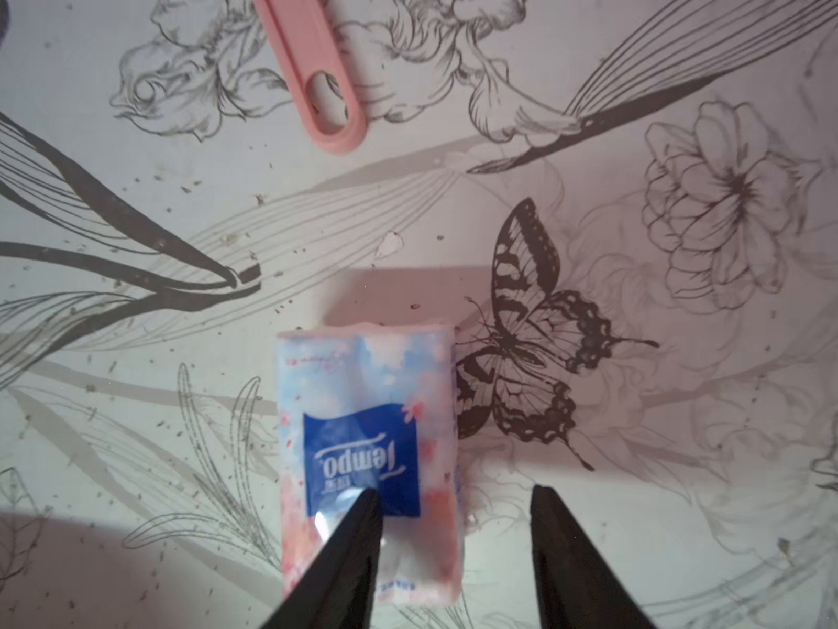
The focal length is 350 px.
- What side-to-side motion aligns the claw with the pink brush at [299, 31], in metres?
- Left: 0.059 metres.
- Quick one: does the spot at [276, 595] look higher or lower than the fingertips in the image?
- Lower.
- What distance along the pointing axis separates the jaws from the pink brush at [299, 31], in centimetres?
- 9.5 centimetres.
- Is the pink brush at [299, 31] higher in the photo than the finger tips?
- Yes.
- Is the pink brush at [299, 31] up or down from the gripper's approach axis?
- Up.
